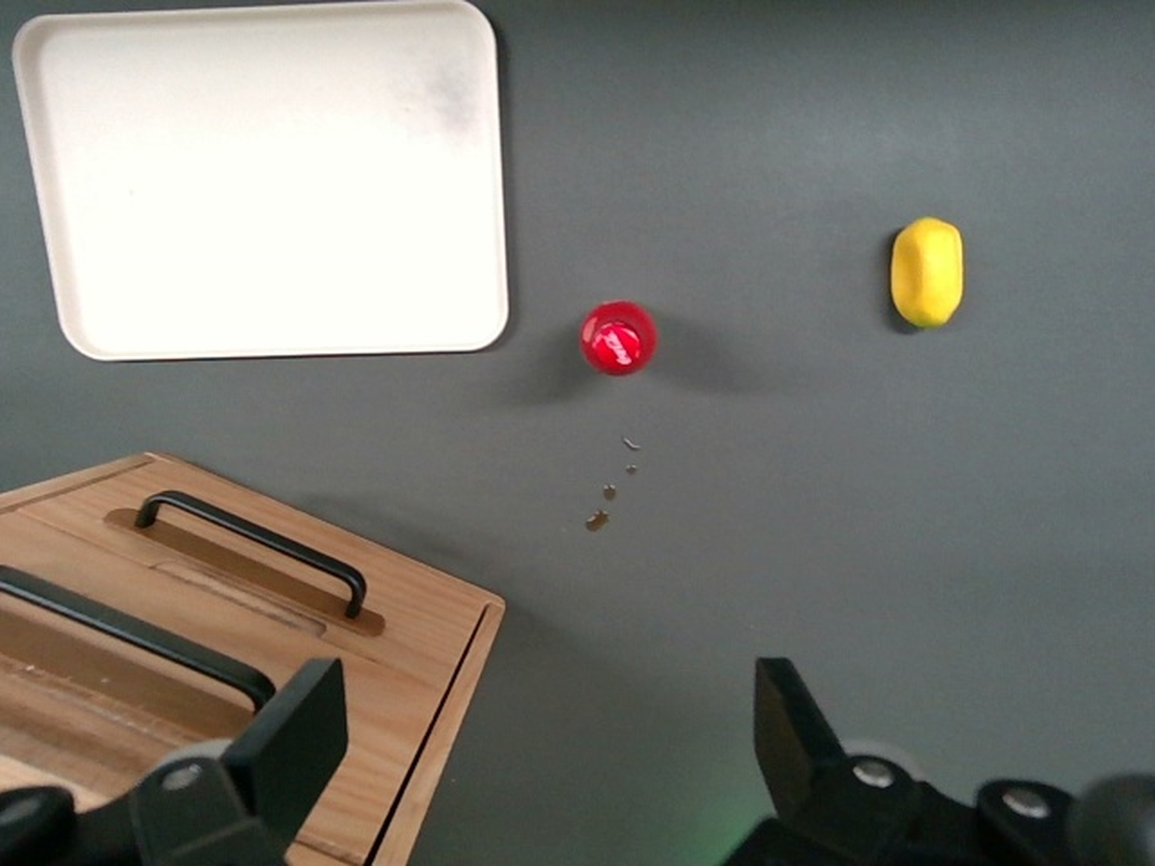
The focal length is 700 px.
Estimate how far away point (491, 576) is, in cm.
62.3
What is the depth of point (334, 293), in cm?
57.9
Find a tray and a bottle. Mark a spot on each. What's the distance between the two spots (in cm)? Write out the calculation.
Tray: at (271, 179), depth ≈ 56.3 cm
Bottle: at (619, 332), depth ≈ 42.5 cm
Gap across the image ≈ 31.3 cm
Depth gap = 56.3 − 42.5 = 13.8 cm
Total distance = √(gap across the image² + depth gap²) = √(31.3² + 13.8²) = 34.2 cm
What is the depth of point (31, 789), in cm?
9.5
